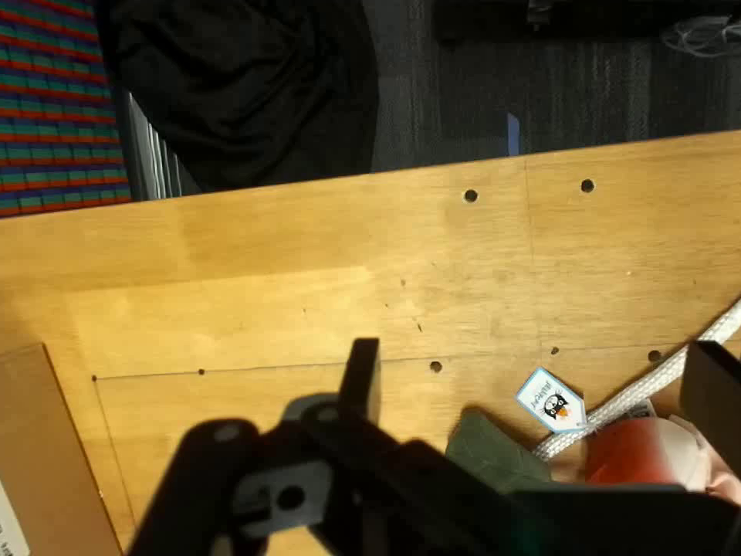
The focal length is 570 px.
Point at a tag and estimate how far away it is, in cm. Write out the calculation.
Pixel: (546, 398)
Opposite edges: (526, 382), (582, 427)
Apparent span = √((582 - 526)² + (427 - 382)²) = 72 px
Physical span ≈ 5.2 cm
Depth = focal length × physical span / apparent span = 570 × 5.2 / 72 = 41.2 cm
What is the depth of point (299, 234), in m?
0.430
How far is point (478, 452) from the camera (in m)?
0.412
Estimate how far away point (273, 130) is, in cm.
115.8
